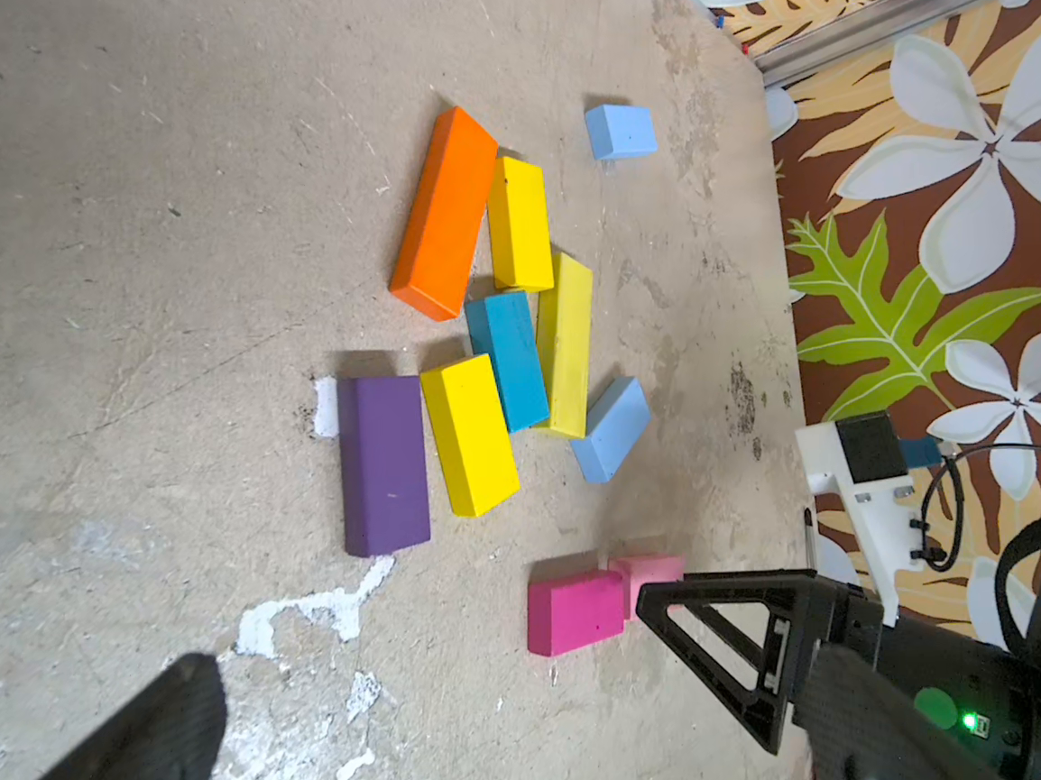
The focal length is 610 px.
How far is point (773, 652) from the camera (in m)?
0.262
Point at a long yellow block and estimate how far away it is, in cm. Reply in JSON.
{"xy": [563, 307], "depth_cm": 31.9}
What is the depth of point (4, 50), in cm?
16.5
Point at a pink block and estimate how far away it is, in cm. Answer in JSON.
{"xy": [575, 604], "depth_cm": 29.2}
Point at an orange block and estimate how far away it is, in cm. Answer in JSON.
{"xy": [431, 277], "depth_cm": 25.3}
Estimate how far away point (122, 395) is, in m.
0.176
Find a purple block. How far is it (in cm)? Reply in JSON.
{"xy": [377, 401], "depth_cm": 22.4}
